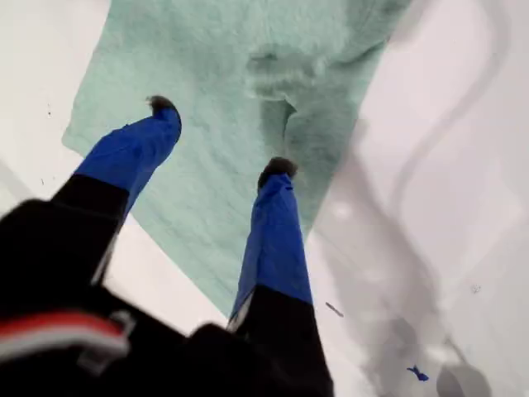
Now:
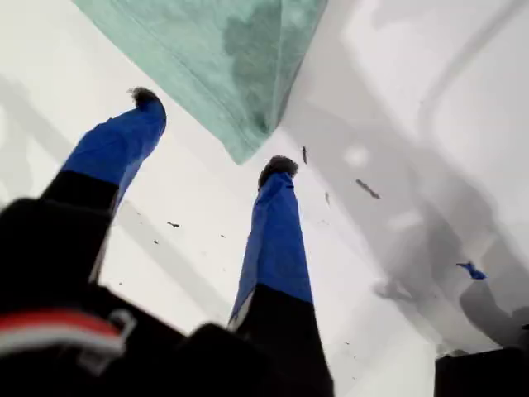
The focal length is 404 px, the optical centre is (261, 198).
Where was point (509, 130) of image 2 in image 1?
[408, 250]
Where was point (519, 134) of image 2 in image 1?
[415, 252]
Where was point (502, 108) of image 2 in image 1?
[401, 237]
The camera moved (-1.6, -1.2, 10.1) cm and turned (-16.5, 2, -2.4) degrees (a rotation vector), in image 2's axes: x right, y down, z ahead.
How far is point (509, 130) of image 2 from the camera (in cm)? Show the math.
Same point in image 1: (408, 250)
Lens distortion: small
With the camera's turn undone = (408, 250) rotated by (16.5, -2, 2.4) degrees = (393, 139)
Parallax in x = 393 - 509 = -116 px
Pixels from centre = 393 - 261 = 132 px
Depth = (focal length * move right - pixels from centre * move ahead) / parallax = (404 * (-1.6) - 132 * 10.1) / (-116) = (-646.4 - 1333.2) / (-116) = -1979.6 / (-116) = 17.1 cm
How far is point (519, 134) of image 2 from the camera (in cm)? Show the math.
Same point in image 1: (415, 252)
Lens distortion: small
With the camera's turn undone = (415, 252) rotated by (16.5, -2, 2.4) degrees = (399, 141)
Parallax in x = 399 - 519 = -120 px
Pixels from centre = 399 - 261 = 138 px
Depth = (focal length * move right - pixels from centre * move ahead) / parallax = (404 * (-1.6) - 138 * 10.1) / (-120) = (-646.4 - 1393.8) / (-120) = -2040.2 / (-120) = 17.0 cm
